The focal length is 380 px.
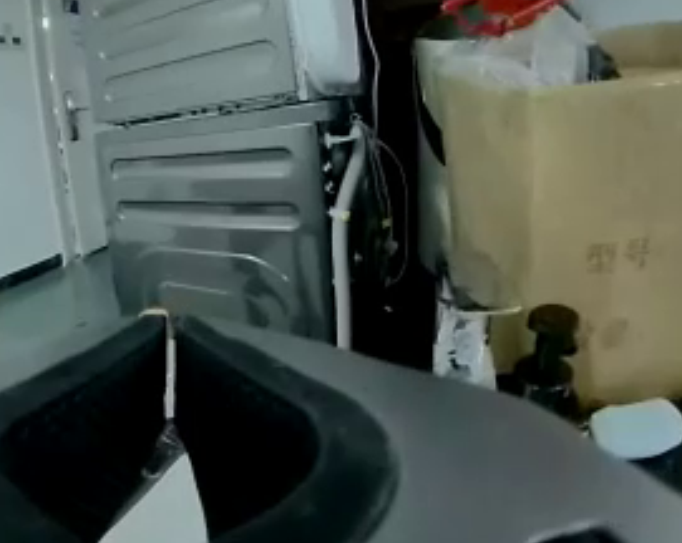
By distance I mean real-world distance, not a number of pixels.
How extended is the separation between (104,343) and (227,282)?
2.163 ft

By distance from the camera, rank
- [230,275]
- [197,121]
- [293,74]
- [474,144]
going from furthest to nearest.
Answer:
[230,275], [197,121], [293,74], [474,144]

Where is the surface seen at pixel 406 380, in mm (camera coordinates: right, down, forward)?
(15, 24, 92)

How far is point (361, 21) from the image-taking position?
0.82 metres

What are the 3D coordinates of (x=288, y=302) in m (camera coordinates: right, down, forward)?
(-0.092, 0.057, 0.721)

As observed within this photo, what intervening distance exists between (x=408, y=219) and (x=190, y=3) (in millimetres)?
1064

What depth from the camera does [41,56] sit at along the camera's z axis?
59.84 inches

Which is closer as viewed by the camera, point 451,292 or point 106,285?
point 451,292

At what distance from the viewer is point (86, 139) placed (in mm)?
1987

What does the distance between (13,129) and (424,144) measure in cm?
210.0

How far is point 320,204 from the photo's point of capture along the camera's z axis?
24.85 inches

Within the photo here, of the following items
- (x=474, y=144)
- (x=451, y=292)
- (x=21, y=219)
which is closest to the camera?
(x=451, y=292)

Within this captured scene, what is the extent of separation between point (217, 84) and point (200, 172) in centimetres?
16.7

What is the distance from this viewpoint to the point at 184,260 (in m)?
0.73

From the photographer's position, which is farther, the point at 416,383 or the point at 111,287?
the point at 111,287

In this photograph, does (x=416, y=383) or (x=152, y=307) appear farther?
(x=152, y=307)

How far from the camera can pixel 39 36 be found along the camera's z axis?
1.46m

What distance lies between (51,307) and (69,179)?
87.3 centimetres

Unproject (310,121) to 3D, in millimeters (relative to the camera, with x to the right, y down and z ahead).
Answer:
(-36, -225, 572)

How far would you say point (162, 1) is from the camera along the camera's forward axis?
1.666 ft

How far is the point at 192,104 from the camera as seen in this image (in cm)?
58.9

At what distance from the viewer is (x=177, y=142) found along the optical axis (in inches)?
24.75

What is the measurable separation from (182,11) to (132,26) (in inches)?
4.86
